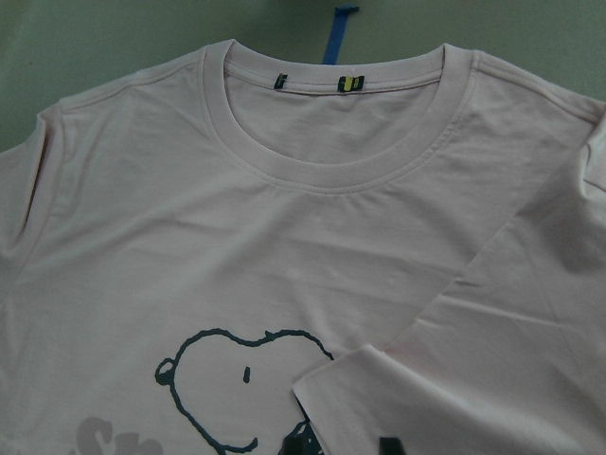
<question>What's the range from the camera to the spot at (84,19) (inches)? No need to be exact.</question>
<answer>15 in</answer>
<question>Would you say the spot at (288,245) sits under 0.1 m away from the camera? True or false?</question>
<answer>false</answer>
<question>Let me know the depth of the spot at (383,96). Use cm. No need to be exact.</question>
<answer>29 cm</answer>
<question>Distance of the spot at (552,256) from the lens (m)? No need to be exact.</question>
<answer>0.23 m</answer>
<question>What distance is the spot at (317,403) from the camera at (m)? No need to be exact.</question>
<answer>0.24 m</answer>
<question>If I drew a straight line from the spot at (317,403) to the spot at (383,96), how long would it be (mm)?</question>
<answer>194 mm</answer>
